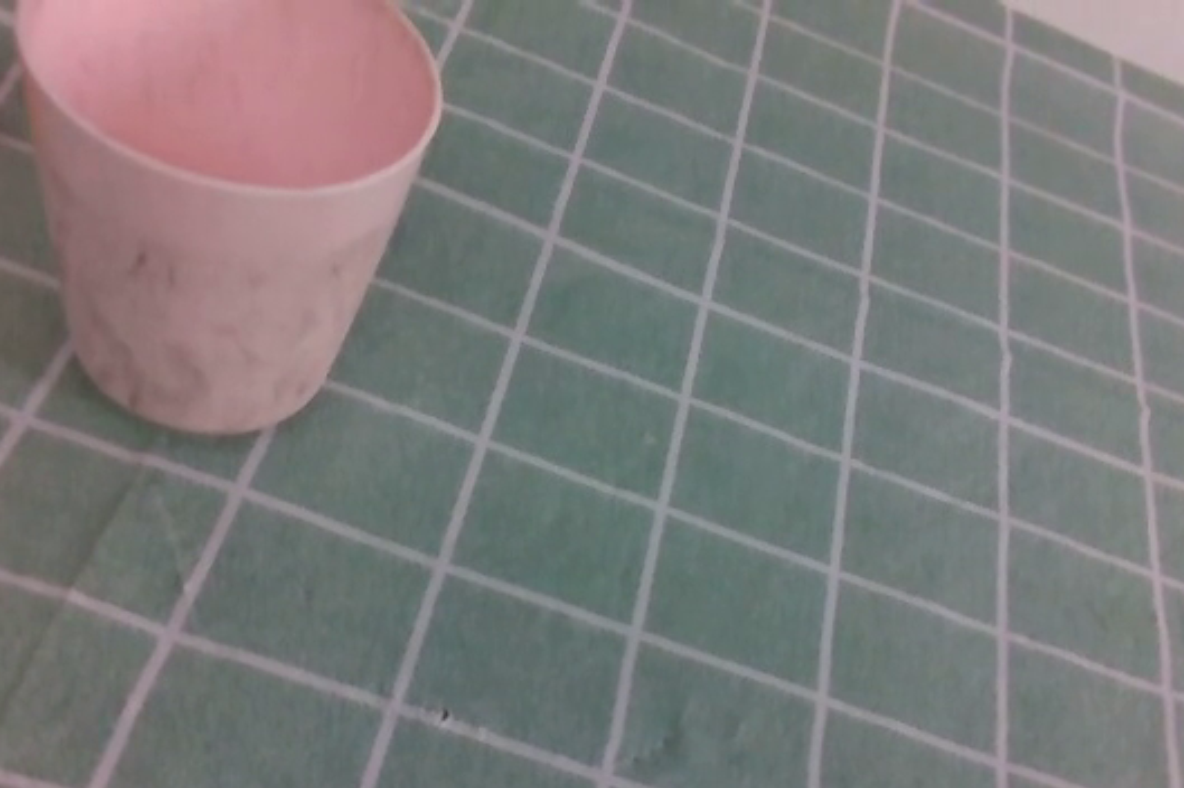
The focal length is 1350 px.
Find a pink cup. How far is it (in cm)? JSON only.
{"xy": [229, 144], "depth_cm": 31.7}
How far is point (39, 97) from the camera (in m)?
0.240
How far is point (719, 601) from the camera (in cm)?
33.8
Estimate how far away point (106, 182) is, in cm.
24.3
